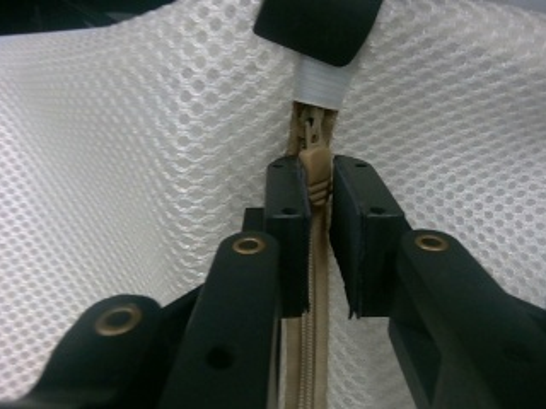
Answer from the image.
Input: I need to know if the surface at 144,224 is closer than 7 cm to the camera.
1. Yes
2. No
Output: 2
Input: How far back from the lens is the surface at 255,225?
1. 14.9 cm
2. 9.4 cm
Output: 2
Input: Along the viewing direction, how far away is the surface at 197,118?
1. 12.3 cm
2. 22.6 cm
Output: 1
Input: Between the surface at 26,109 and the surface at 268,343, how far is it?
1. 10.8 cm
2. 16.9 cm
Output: 2
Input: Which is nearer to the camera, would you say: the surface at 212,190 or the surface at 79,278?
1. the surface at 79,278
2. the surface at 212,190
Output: 2
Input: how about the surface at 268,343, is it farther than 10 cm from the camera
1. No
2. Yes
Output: 1
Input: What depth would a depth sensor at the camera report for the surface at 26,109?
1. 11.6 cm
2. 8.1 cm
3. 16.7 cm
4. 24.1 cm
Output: 3
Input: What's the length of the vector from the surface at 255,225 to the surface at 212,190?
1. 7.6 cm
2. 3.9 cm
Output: 2
